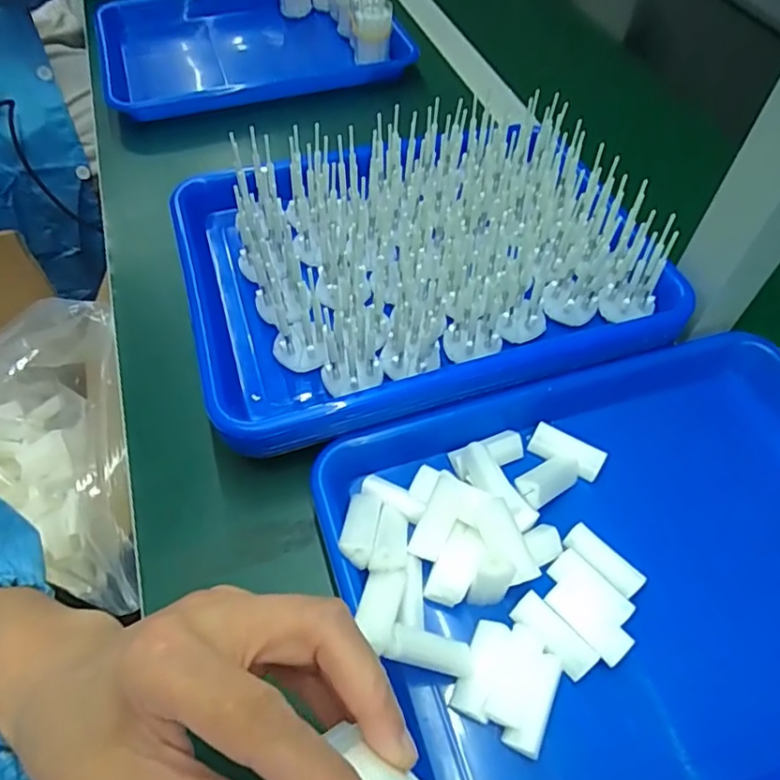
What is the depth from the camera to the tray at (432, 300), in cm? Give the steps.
Edge pixels: (196, 348), (672, 218)
Real size across the line of sight: about 35.6 cm
Apparent size = sqrt((672 - 196)^2 + (348 - 218)^2) = 493 px
Focal length: about 580 px
Depth = focal length * real size / apparent size = 580 * 35.6 / 493 = 41.9 cm
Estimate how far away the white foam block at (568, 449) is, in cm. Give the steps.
Edge pixels: (532, 434), (601, 469)
Real size across the line of sight: about 4.9 cm
Apparent size = sqrt((601 - 532)^2 + (469 - 434)^2) = 77 px
Depth = focal length * real size / apparent size = 580 * 4.9 / 77 = 36.9 cm
